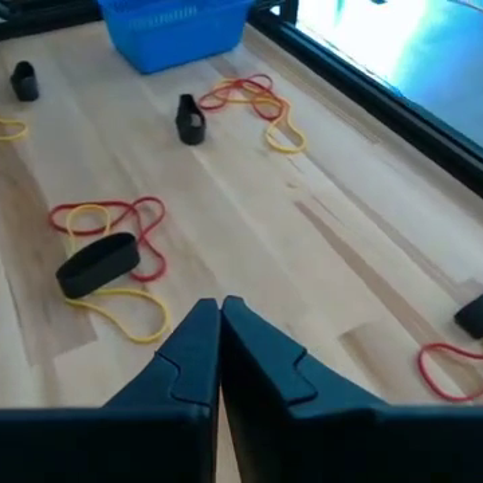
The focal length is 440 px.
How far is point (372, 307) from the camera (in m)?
0.28
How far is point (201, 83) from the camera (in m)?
0.47
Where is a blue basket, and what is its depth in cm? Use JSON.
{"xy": [168, 32], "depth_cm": 44.4}
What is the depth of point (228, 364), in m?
0.09
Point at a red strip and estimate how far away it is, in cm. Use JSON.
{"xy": [112, 203], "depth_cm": 34.9}
